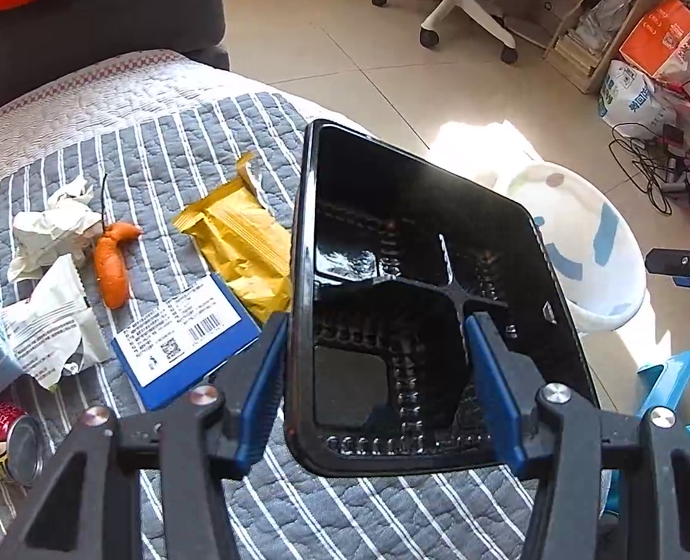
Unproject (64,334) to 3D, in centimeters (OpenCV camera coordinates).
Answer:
(-18.4, 4.3, 20.0)

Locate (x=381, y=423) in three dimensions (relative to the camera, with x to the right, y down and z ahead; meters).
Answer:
(0.011, 0.048, 0.120)

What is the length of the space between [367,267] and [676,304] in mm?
974

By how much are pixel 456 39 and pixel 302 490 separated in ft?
4.433

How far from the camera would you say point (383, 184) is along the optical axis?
0.525 feet

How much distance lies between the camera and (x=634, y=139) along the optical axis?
100.1 cm

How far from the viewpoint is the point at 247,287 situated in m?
0.262

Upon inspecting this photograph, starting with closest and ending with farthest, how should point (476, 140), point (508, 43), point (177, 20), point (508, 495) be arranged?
1. point (508, 495)
2. point (177, 20)
3. point (476, 140)
4. point (508, 43)

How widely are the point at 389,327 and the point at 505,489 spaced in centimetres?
18.7

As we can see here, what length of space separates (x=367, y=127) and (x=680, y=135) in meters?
1.148

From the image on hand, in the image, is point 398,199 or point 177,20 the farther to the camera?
point 177,20

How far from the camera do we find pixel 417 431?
0.394 ft

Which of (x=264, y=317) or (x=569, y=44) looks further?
(x=569, y=44)

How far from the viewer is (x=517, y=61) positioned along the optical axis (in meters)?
1.100

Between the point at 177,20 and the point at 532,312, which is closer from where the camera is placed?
the point at 532,312

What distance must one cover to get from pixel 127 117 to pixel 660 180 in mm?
1436

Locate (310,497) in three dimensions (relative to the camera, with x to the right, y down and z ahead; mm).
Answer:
(-24, 138, 213)

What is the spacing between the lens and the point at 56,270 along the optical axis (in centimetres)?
20.7

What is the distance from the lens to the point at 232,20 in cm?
92.9

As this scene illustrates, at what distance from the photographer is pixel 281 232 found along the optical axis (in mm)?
273

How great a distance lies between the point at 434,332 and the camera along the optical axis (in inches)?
5.29

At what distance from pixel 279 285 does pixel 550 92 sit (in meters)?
1.235

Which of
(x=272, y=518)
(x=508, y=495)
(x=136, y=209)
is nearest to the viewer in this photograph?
(x=272, y=518)
